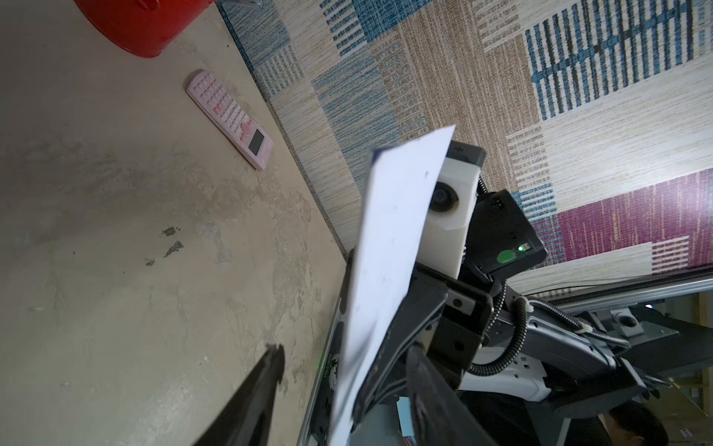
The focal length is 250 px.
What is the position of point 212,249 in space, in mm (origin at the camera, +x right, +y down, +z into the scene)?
(-164, 39, 309)

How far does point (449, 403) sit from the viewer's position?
72 millimetres

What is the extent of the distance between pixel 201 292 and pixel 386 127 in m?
0.454

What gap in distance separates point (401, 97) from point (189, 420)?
56.5 centimetres

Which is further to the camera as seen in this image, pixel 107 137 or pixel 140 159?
pixel 140 159

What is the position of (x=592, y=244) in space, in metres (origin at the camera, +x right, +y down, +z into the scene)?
(0.550, 0.059, 0.551)

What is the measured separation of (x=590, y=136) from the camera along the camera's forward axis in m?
0.472

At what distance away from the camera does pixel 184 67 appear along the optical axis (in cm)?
35.9

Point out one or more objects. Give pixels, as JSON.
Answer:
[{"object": "sheet", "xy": [388, 248]}]

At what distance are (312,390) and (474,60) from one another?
2.001 ft

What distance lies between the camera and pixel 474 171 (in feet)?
0.457

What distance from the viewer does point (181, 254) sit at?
273mm

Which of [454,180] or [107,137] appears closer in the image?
[454,180]

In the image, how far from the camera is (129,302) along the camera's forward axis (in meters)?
0.218

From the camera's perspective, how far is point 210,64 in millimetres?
412

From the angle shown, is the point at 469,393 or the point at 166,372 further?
the point at 469,393

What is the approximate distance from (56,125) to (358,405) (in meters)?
0.308

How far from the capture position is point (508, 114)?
19.14 inches
